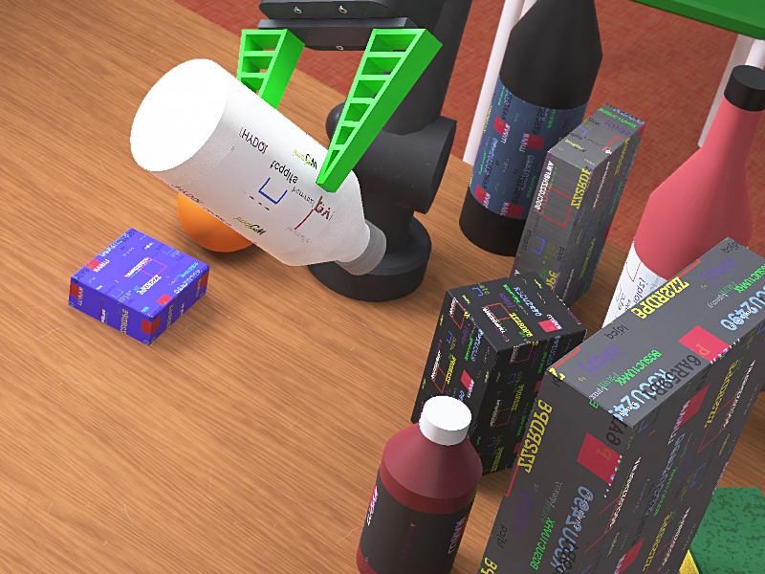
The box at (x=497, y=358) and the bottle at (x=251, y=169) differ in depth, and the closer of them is the bottle.
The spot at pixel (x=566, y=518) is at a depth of 880 mm.
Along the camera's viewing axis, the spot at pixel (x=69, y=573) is 1047 mm out.
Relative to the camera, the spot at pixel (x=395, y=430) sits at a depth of 1205 mm.
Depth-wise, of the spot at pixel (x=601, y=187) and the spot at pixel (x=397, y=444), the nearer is the spot at pixel (x=397, y=444).
